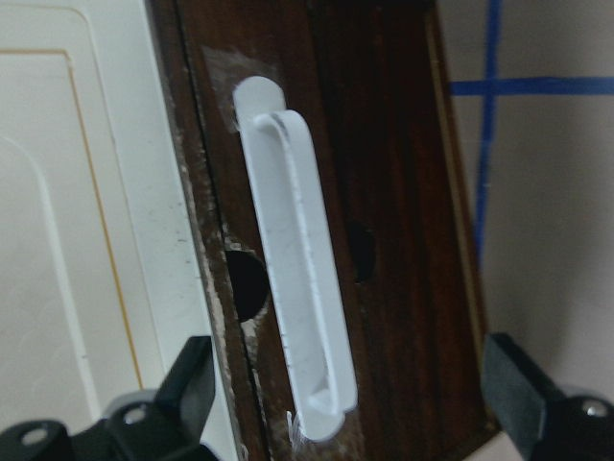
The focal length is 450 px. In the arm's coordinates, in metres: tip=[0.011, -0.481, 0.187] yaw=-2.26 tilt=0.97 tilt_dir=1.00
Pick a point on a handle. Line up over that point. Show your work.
Handle: pixel (298, 299)
Going straight down, the gripper lands: right of the picture
Error right in the picture ≈ -0.084 m
Error up in the picture ≈ -0.027 m
Picture right, in the arm's axes = (cos(yaw), sin(yaw)) = (cos(-2.26), sin(-2.26)) = (-0.636, -0.772)
Picture up, in the arm's axes = (-sin(yaw), cos(yaw)) = (0.772, -0.636)
Move = error right × picture right + error up × picture up = -0.084 × (-0.636, -0.772) + (-0.027) × (0.772, -0.636) = (0.033, 0.082) m
Goal = tip + move = (0.011, -0.481) + (0.033, 0.082) = (0.044, -0.399) m
Length of the move = √(0.033² + 0.082²) = 0.088 m
Lined up before the move (within 0.02 m)? 0.088 ≥ 0.02, so no
